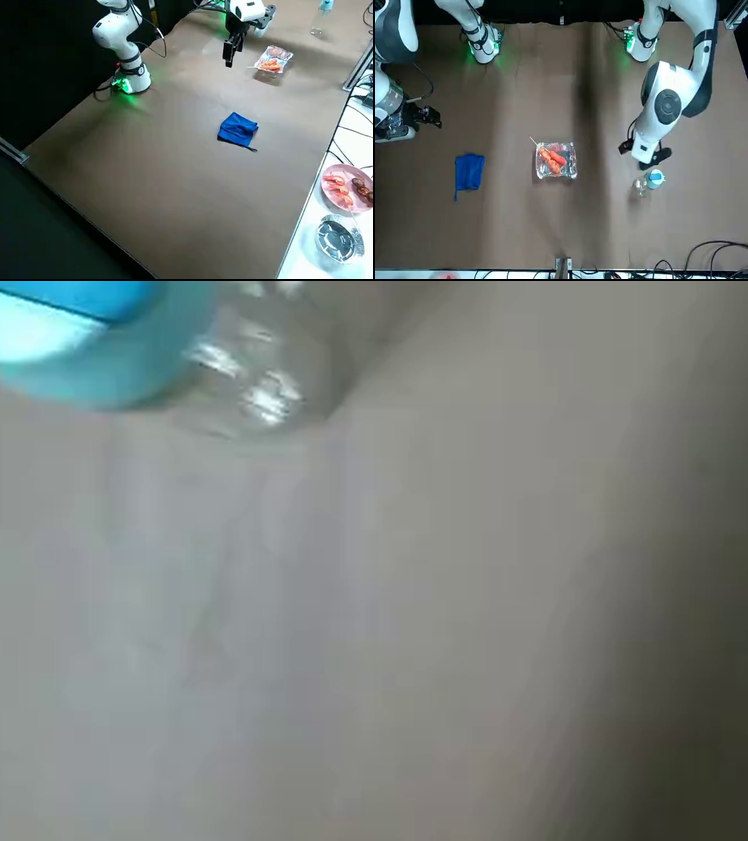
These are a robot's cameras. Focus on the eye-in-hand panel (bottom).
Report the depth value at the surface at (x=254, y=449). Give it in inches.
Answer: The camera is separated from the surface at (x=254, y=449) by 15.3 in.
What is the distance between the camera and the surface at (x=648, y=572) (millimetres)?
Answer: Seen from the camera, the surface at (x=648, y=572) lies at a depth of 368 mm.
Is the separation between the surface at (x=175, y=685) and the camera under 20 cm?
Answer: no
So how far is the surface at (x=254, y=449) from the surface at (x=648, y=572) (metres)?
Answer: From the surface at (x=254, y=449) to the surface at (x=648, y=572) it is 0.178 m.
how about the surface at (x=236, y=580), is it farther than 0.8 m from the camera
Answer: no
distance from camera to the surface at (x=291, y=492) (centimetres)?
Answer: The distance from the camera to the surface at (x=291, y=492) is 38.7 cm.
